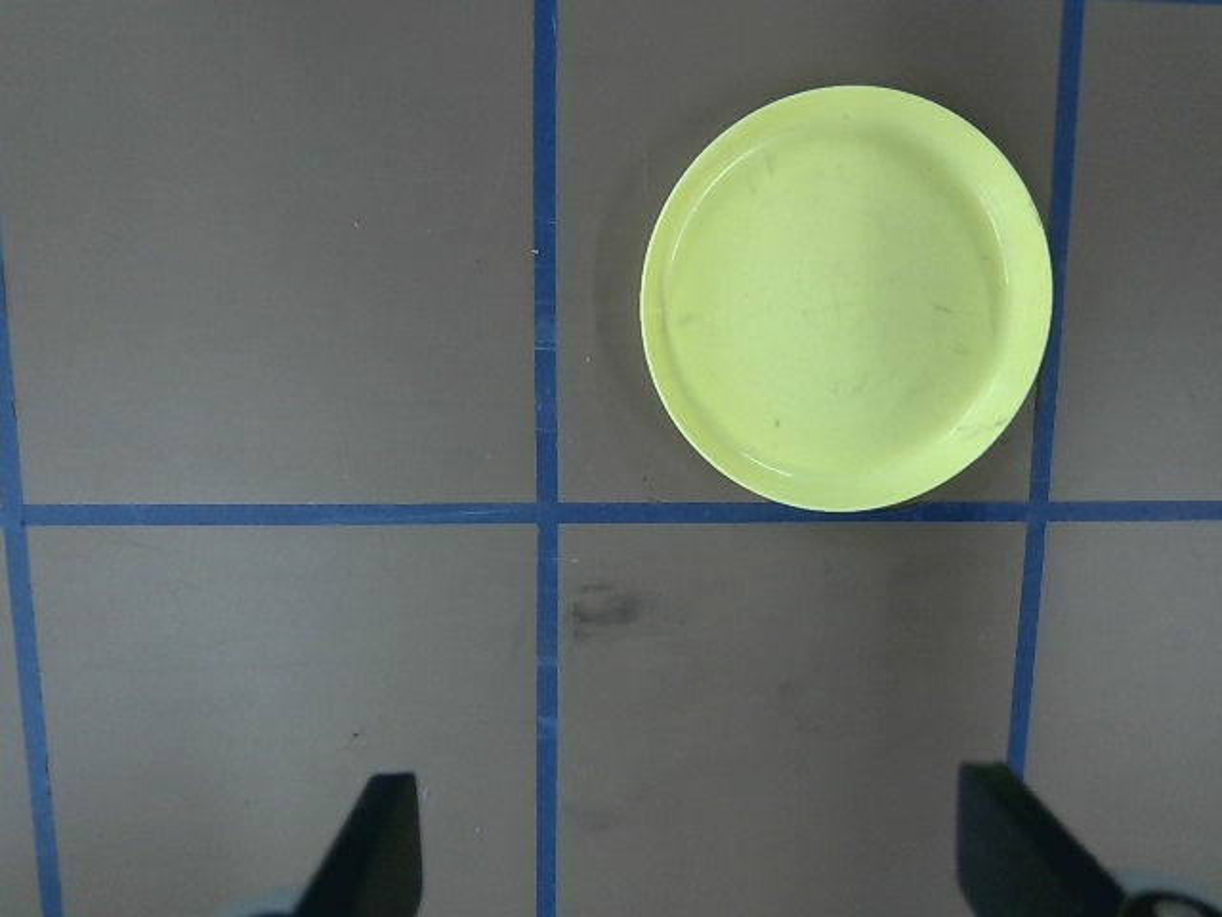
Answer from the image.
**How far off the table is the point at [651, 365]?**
Roughly 0.7 inches

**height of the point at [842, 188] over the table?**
Roughly 0.0 inches

